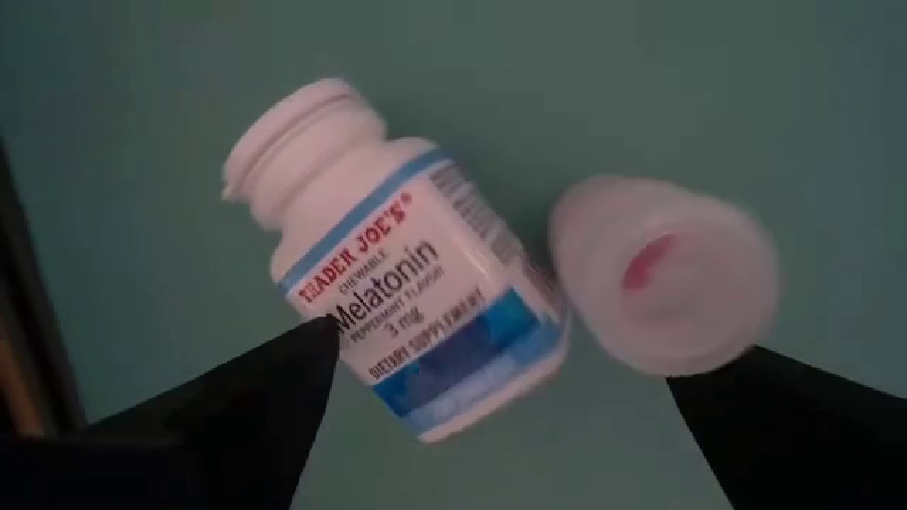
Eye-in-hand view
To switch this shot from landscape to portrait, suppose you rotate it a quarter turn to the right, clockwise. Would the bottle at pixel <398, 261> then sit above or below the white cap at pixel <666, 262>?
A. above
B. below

A

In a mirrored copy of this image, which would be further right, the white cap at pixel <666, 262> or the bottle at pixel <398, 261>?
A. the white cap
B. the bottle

B

